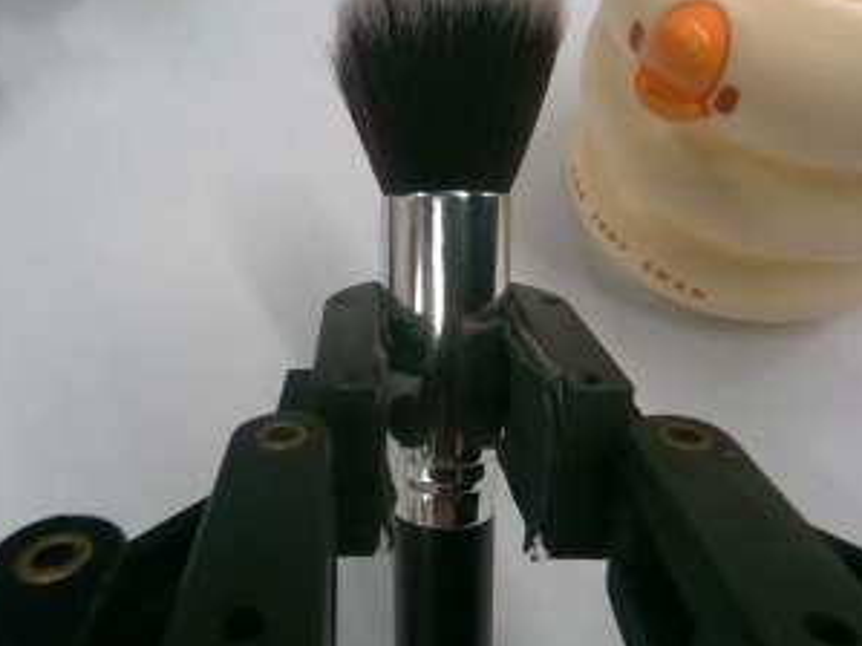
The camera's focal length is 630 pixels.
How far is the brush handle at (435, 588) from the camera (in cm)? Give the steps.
Actual size ≈ 1.4 cm
Edges: (396, 588), (491, 588)
Apparent size = 491 − 396 = 95 px
Distance = focal length × actual size / apparent size = 630 × 1.4 / 95 = 9.3 cm
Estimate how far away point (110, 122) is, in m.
0.258
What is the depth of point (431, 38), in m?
0.086
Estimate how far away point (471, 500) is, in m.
0.092
